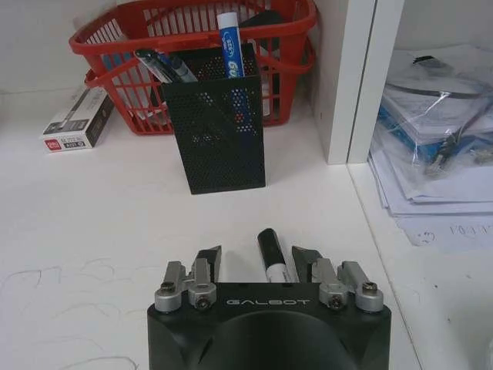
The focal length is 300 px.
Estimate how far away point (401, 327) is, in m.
0.185
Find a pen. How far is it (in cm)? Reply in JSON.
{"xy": [276, 271], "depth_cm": 20.7}
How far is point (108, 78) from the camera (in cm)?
30.2
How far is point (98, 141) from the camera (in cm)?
37.5
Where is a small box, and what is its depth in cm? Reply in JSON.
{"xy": [75, 127], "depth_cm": 36.0}
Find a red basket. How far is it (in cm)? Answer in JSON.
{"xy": [166, 26], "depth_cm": 42.3}
